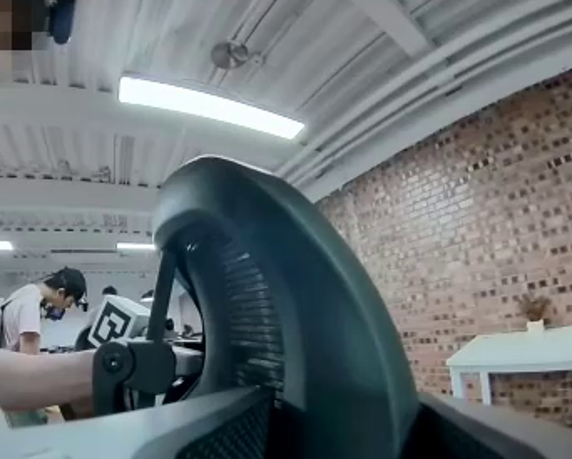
How far is point <303, 290> from where the picture was taken, in centimetres?
=> Looks like 8.8 centimeters.
How far is point <328, 295> located from point <326, 337>, in centimetres?
=> Approximately 1.5 centimeters.
Estimate how far from the lens point <328, 295> is. Measure in centimetres.
=> I'd say 8.2 centimeters.
How far off is point <306, 386> from whoever took this picture, in centimetres?
=> The depth is 8.2 centimeters.
how far away is point <368, 367> from the camera in this shot
Measure in centimetres.
=> Its depth is about 7.1 centimeters.
What's the depth of point <326, 337> in this frame, in centimetres?
=> The camera is 8.0 centimeters from point <326, 337>.
